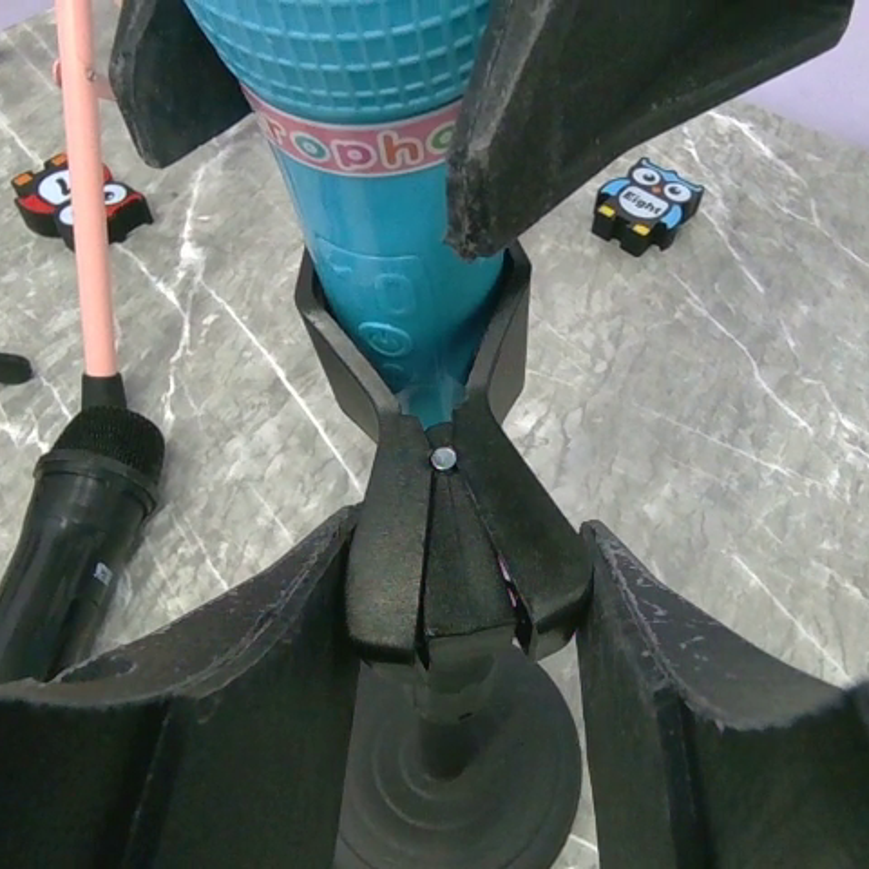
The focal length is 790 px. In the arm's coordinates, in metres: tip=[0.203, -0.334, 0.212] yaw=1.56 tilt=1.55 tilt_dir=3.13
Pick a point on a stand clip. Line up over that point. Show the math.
Stand clip: at (440, 544)
Spot straight below the gripper: (476, 530)
Gap right in the image ≈ -0.006 m
Gap up in the image ≈ -0.014 m
Image right, in the arm's axes = (cos(yaw), sin(yaw)) = (cos(1.56), sin(1.56)) = (0.011, 1.000)
Image up, in the arm's axes = (-sin(yaw), cos(yaw)) = (-1.000, 0.011)
Move = gap right × image right + gap up × image up = -0.006 × (0.011, 1.000) + (-0.014) × (-1.000, 0.011) = (0.014, -0.006) m
New position = tip + move = (0.203, -0.334) + (0.014, -0.006) = (0.217, -0.340) m
Length of the move = √(0.014² + (-0.006)²) = 0.015 m
Lined up already (within 0.02 m)? 0.015 < 0.02, so yes
